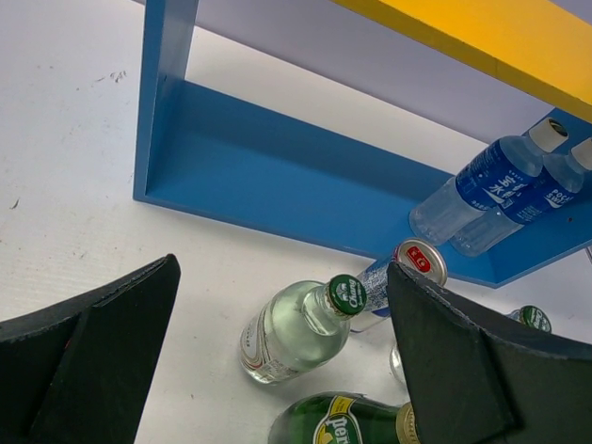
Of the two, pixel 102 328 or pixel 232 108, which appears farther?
pixel 232 108

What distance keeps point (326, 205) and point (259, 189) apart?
0.09 meters

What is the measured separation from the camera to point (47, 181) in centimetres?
36.2

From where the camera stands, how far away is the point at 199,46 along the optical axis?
1.816 ft

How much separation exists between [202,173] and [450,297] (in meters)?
0.37

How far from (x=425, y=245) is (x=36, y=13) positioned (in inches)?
21.57

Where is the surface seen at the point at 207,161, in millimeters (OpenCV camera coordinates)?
(-105, -72, 439)

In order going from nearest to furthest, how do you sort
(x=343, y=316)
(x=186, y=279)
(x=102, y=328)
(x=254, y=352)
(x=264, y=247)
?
(x=102, y=328), (x=343, y=316), (x=254, y=352), (x=186, y=279), (x=264, y=247)

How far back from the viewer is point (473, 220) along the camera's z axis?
0.49 metres

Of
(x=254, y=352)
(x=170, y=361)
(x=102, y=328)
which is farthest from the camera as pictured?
(x=170, y=361)

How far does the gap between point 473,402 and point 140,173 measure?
0.34 metres

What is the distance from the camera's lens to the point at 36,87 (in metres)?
0.41

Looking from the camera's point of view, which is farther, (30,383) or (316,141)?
(316,141)

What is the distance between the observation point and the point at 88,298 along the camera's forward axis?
9.9 centimetres

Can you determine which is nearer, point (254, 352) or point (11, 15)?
point (254, 352)

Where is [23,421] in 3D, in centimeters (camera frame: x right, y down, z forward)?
(-5.1, 3.8, 6.9)

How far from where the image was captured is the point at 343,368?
383 millimetres

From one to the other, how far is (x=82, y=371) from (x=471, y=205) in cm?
44.0

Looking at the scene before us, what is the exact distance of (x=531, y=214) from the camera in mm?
443

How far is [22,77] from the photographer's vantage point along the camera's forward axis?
41.1cm

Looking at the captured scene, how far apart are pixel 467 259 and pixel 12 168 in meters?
0.56

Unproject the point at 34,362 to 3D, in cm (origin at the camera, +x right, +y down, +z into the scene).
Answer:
(-5.0, 2.7, 6.9)

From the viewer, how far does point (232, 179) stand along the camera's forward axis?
441 mm
